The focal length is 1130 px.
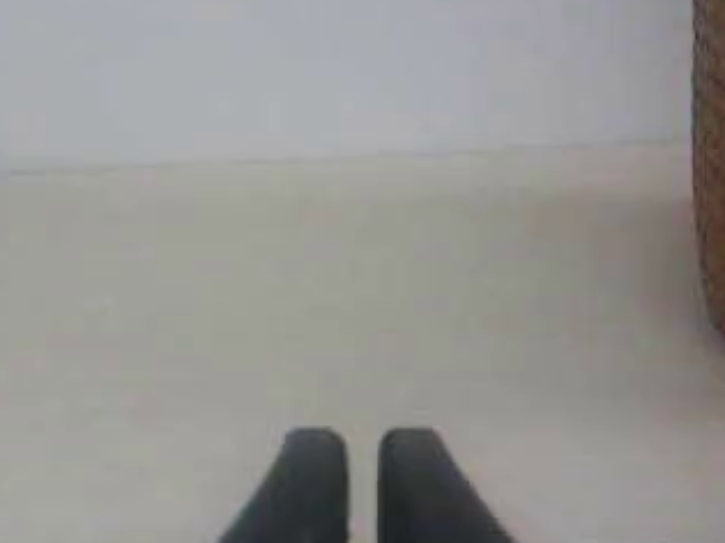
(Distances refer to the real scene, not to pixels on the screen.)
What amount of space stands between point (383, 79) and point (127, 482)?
0.309 m

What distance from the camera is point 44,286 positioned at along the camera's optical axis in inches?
22.64

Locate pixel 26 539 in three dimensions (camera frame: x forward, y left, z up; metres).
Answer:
(0.415, 0.121, -0.097)

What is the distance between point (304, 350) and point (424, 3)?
232mm

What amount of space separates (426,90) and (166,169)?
16.6 centimetres

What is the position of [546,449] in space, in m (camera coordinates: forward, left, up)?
(0.433, -0.070, -0.068)

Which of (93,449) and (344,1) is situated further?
(344,1)

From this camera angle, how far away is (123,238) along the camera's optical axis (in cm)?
61.3

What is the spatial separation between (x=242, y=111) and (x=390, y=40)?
9.9cm

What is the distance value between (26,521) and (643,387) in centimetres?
24.5

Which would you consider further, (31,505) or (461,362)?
(461,362)

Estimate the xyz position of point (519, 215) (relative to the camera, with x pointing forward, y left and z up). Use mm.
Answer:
(601, -83, 30)

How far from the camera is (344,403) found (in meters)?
0.469

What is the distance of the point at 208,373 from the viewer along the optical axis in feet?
1.626

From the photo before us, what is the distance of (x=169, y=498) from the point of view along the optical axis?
42.7 centimetres

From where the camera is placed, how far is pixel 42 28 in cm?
65.5

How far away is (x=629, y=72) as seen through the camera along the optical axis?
0.644 meters

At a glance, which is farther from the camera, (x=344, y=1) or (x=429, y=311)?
(x=344, y=1)

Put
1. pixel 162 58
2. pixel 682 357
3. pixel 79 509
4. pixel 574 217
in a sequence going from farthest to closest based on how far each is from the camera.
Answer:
1. pixel 162 58
2. pixel 574 217
3. pixel 682 357
4. pixel 79 509

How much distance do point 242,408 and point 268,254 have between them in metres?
0.132

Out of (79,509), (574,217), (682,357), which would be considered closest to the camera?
(79,509)

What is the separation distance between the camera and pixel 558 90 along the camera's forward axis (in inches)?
25.70

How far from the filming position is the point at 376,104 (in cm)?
66.4
